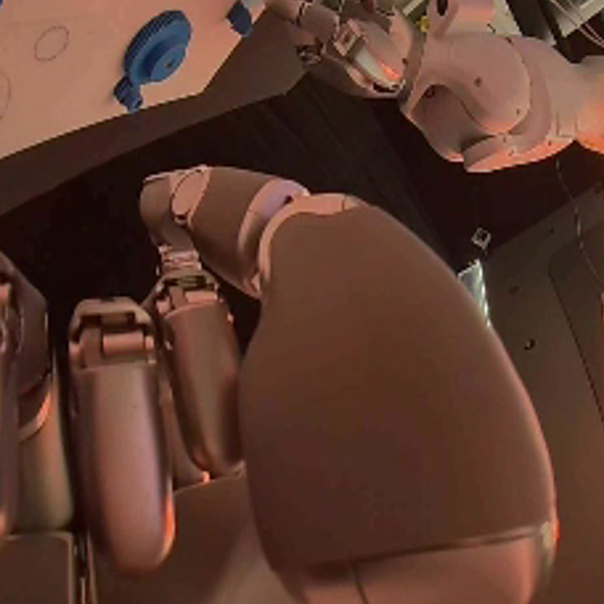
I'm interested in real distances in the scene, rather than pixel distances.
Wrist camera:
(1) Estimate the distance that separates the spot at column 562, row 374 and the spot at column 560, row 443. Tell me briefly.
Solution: They're about 0.34m apart.
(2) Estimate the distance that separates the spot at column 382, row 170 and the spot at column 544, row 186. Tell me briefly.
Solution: They're about 1.36m apart.
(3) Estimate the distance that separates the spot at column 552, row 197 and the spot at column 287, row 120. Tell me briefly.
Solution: They're about 2.24m apart.
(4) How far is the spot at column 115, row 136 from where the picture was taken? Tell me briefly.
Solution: Estimated at 0.34m.
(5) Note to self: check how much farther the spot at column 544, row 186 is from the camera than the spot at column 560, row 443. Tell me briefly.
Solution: Estimated 1.02m.
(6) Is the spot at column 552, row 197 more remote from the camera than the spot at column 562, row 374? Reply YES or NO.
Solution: YES
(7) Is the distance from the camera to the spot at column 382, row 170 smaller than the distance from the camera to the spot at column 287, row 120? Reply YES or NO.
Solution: NO
